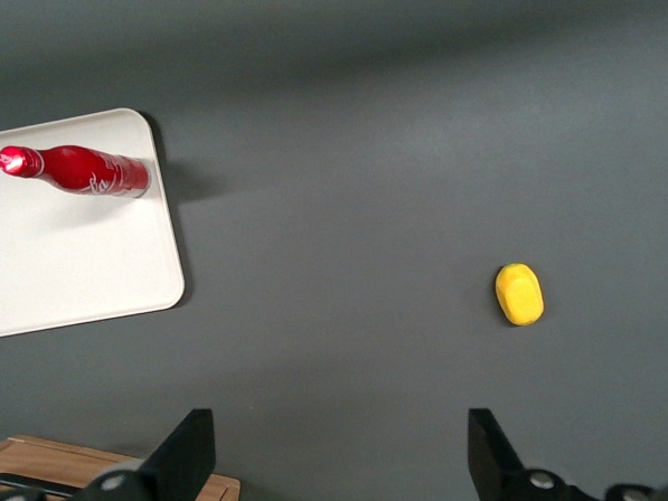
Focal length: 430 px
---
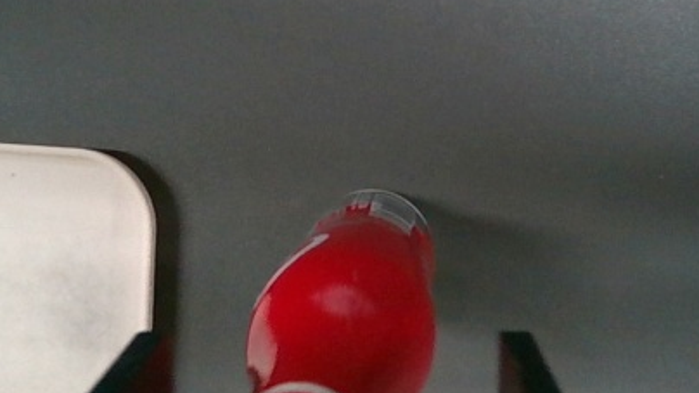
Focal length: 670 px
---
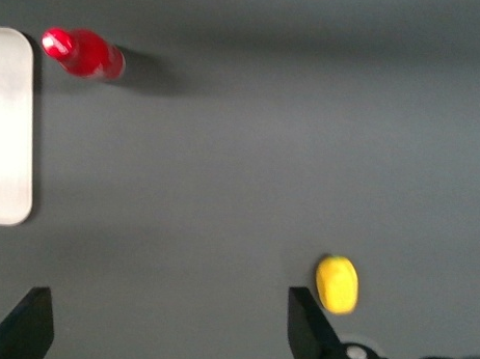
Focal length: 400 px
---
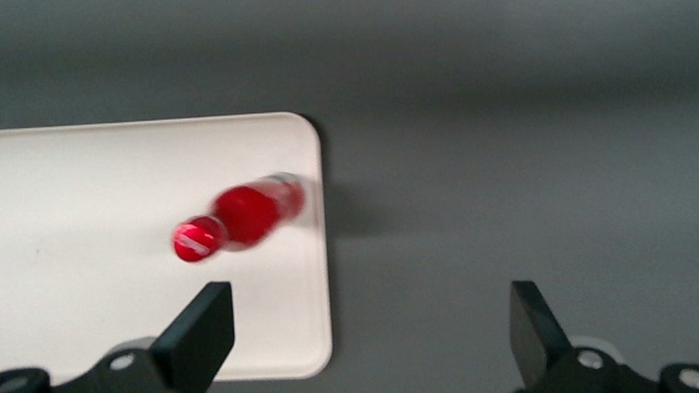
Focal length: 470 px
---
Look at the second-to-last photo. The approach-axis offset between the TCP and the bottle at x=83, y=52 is 25.5 centimeters.
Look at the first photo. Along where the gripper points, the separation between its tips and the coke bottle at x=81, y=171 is 30.7 centimeters.
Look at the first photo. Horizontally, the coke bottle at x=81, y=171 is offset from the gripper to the left.
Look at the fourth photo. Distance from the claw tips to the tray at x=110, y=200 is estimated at 44.0 centimeters.
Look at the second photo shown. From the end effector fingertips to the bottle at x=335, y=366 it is 1.3 centimeters.
